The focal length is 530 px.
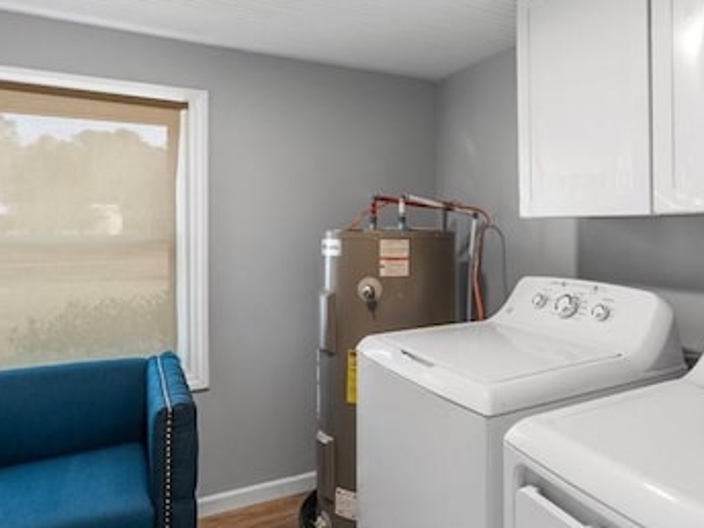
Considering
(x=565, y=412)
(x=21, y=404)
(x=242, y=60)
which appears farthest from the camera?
(x=242, y=60)

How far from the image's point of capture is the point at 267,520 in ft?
8.60

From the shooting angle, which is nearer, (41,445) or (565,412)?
(565,412)

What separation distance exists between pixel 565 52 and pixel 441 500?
4.33 feet

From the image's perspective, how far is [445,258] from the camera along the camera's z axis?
223 cm

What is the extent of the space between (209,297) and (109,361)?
493 millimetres

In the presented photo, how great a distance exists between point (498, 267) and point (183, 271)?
58.1 inches

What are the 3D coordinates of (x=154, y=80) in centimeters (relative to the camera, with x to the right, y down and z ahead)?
(-84, -82, 253)

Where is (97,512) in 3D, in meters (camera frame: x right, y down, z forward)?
(-0.70, 0.71, 1.76)

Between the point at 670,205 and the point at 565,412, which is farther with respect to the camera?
the point at 670,205

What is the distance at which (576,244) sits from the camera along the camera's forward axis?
2042 mm

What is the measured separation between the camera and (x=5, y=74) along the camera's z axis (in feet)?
7.64

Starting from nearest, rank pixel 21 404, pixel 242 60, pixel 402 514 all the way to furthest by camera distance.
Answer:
1. pixel 402 514
2. pixel 21 404
3. pixel 242 60

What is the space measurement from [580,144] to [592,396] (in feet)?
2.43

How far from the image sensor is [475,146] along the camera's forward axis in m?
2.63

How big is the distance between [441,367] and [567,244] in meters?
1.06

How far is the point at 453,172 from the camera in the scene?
9.28ft

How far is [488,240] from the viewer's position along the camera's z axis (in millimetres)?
2546

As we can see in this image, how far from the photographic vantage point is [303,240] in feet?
9.15

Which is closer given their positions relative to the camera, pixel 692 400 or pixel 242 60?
pixel 692 400

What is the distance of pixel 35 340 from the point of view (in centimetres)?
249

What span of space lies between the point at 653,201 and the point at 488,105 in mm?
1401

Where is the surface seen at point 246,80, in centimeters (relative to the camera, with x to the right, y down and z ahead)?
(-47, -88, 264)
